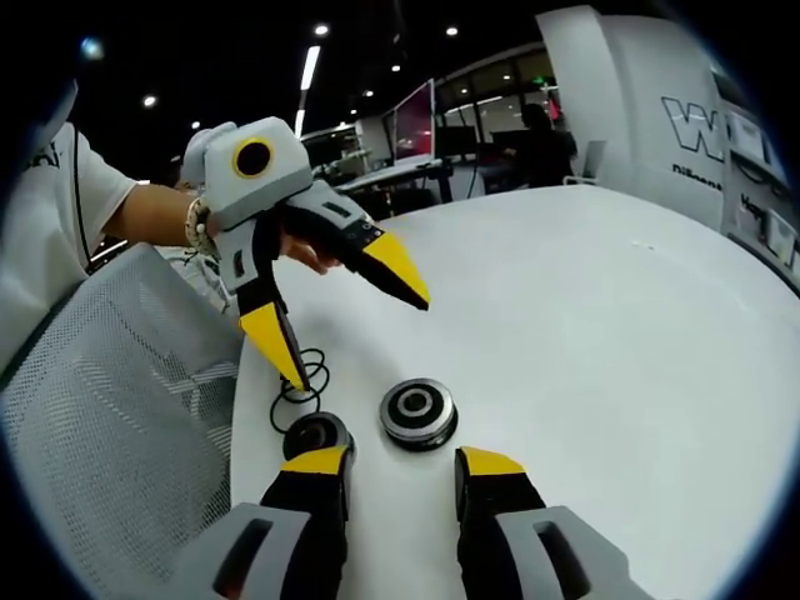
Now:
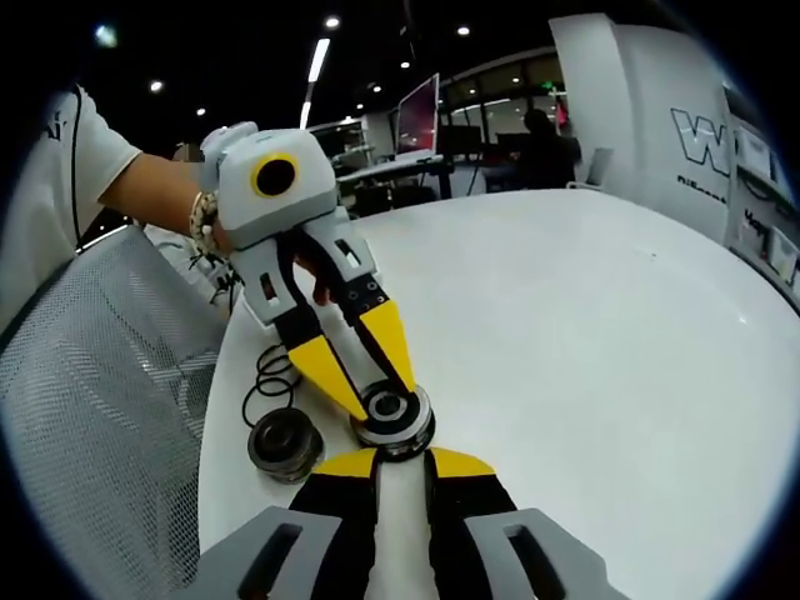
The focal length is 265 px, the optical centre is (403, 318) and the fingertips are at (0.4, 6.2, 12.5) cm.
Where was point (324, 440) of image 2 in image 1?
[354, 439]
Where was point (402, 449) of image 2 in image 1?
[432, 442]
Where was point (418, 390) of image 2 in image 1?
[441, 388]
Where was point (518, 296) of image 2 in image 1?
[526, 296]
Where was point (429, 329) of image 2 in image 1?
[446, 331]
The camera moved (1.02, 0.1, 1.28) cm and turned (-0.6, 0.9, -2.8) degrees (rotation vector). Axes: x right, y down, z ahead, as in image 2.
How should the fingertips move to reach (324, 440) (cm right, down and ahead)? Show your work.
Same point in image 1: (354, 439)
Lens distortion: too large to triangulate
Depth by eye ≈ 13.7 cm
Right of the camera ≈ -4.6 cm
Down from the camera ≈ 7.0 cm
Offset = (right, down, depth) − fingertips = (-4.6, 7.0, 13.7) − (0.4, 6.2, 12.5) = (-5.0, 0.8, 1.2) cm
Would the fingertips close on that exact spot? maybe
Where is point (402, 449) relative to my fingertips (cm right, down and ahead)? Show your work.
Same point in image 1: (432, 442)
Lens distortion: too large to triangulate
Depth by eye ≈ 11.7 cm
Right of the camera ≈ 0.0 cm
Down from the camera ≈ 6.3 cm
Offset = (right, down, depth) − fingertips = (0.0, 6.3, 11.7) − (0.4, 6.2, 12.5) = (-0.4, 0.1, -0.8) cm
Would the fingertips close on that exact spot? yes
